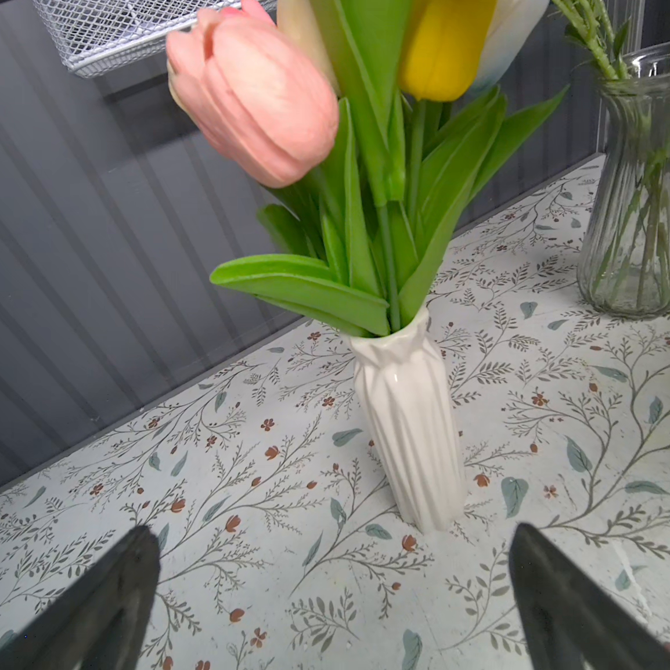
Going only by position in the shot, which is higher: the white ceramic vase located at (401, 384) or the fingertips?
The white ceramic vase located at (401, 384) is higher in the shot.

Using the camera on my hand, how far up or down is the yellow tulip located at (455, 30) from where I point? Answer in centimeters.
In the tool frame, the up-or-down offset from the tool line to the yellow tulip located at (455, 30) is 11.0 centimetres up.

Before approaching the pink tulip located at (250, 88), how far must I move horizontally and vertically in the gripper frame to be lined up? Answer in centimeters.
In the gripper's frame, pointing the fingers straight at the pink tulip located at (250, 88) calls for a shift of 2.0 centimetres to the left and 9.3 centimetres up.

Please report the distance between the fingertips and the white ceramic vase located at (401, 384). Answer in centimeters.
Distance from the claw tips to the white ceramic vase is estimated at 13.7 centimetres.

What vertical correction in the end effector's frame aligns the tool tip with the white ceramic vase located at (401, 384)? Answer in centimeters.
For the arm to point straight at the white ceramic vase located at (401, 384), its up/down shift in the tool frame is 4.3 centimetres down.

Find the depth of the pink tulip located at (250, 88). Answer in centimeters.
Seen from the camera, the pink tulip located at (250, 88) lies at a depth of 10.0 centimetres.

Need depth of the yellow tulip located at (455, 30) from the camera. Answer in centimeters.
Measured from the camera, the yellow tulip located at (455, 30) is 12.8 centimetres away.

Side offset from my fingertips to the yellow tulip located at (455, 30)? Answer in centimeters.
The left-right offset of the yellow tulip located at (455, 30) with respect to the end effector is 4.1 centimetres to the right.

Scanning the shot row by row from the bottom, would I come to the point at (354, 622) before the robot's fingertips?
Yes.

